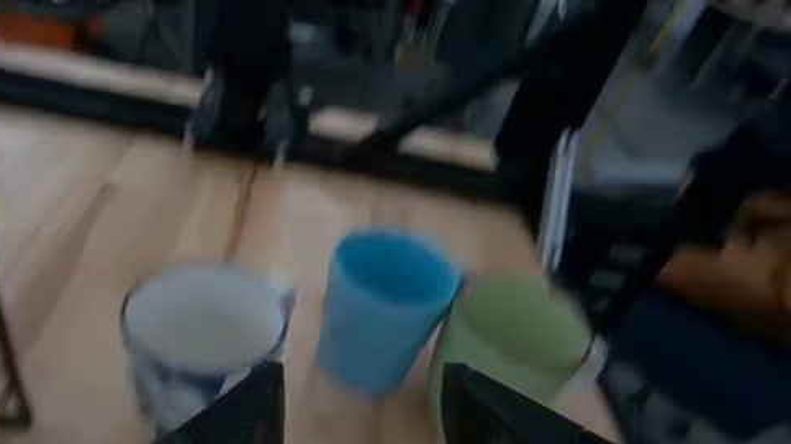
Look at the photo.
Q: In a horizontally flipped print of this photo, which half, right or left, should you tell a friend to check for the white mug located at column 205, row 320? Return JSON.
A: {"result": "right"}
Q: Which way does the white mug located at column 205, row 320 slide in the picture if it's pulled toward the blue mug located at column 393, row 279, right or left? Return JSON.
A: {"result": "right"}
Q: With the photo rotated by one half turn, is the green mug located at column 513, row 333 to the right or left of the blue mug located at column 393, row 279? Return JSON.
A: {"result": "left"}
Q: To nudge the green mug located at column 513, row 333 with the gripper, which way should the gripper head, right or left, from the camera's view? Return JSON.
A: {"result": "right"}
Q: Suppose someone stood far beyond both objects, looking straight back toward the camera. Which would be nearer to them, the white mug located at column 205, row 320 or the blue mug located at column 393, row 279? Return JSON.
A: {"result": "the blue mug"}
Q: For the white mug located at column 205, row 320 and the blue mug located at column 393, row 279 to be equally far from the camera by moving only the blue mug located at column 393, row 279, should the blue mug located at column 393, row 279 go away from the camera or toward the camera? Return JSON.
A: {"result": "toward the camera"}
